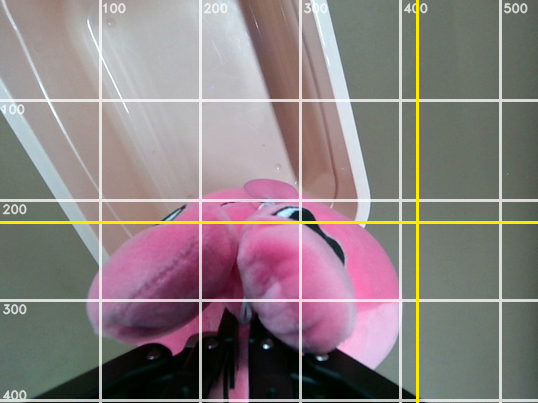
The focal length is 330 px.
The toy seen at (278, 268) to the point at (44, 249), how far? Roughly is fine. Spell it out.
forty-two centimetres
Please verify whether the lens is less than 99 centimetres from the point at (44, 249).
yep
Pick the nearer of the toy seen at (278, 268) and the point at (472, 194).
the toy seen at (278, 268)
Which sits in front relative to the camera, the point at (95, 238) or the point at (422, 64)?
the point at (95, 238)
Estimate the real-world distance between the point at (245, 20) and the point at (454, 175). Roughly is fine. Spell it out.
thirty-four centimetres
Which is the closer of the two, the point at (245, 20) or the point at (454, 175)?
the point at (245, 20)
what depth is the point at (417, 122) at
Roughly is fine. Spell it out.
forty-one centimetres
